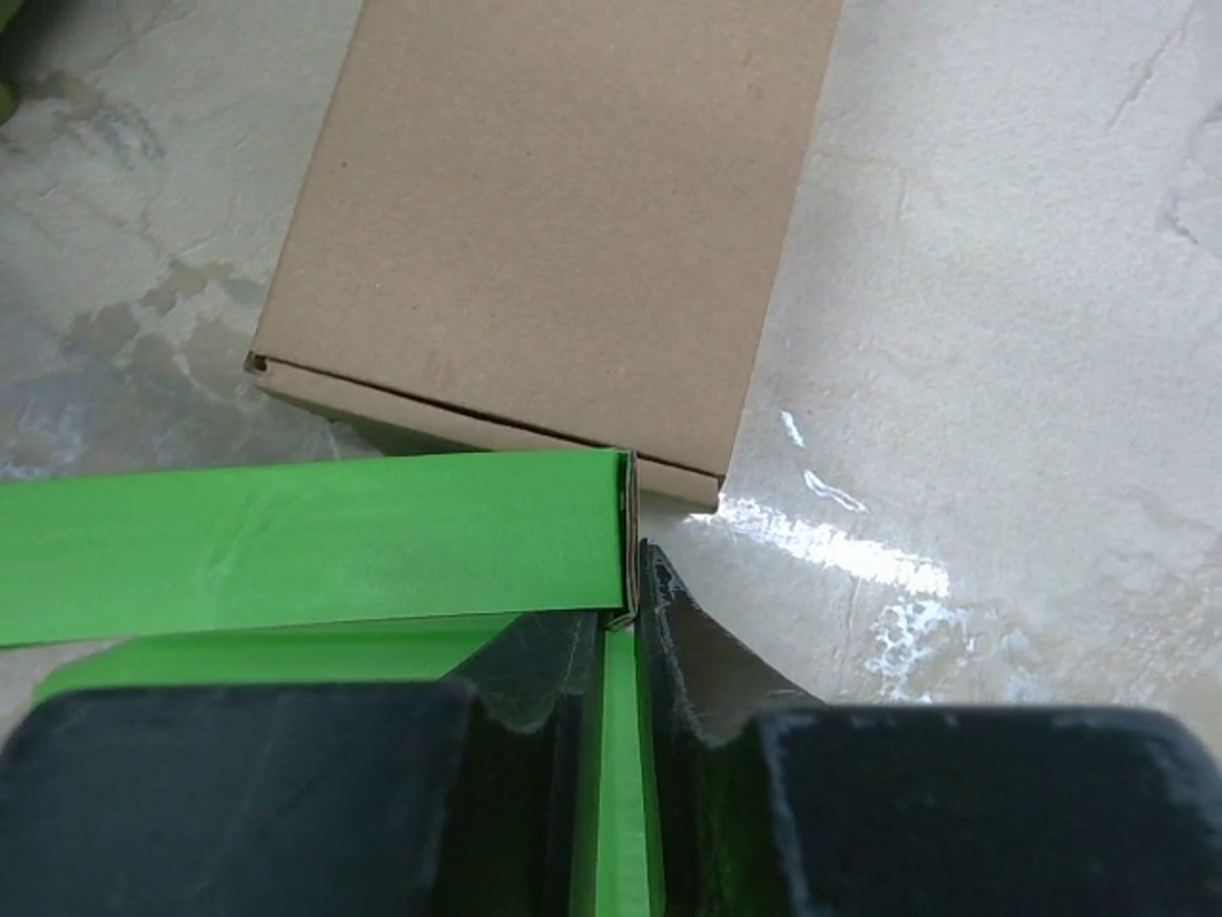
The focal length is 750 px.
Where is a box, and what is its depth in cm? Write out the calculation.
Location: (531, 249)
Edge pixels: (318, 143), (779, 255)
Size in the image = sqrt((779 - 318)**2 + (255 - 143)**2) = 474 px
Actual size ~ 9.0 cm
Depth = focal length * actual size / size in the image = 750 * 9.0 / 474 = 14.2 cm
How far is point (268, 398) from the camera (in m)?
0.19
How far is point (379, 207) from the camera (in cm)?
14.0
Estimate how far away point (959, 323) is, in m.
0.19
